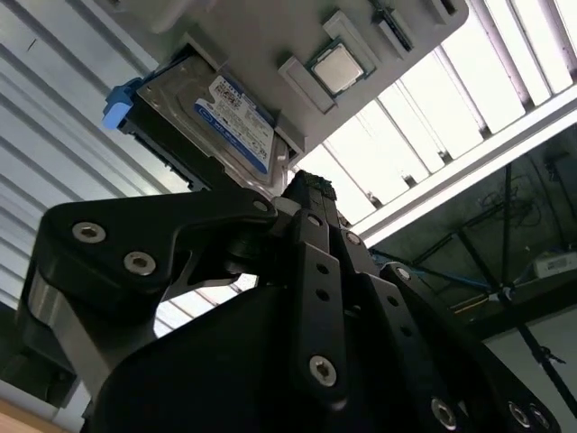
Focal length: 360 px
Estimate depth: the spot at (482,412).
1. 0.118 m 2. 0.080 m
2
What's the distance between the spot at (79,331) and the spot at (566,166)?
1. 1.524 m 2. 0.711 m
1
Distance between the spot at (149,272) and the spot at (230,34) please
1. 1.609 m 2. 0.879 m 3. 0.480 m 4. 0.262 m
4
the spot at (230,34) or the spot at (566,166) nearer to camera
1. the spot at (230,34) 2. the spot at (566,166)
1
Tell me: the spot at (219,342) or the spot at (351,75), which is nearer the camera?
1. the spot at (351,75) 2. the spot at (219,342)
2
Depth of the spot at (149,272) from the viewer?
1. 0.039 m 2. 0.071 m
2
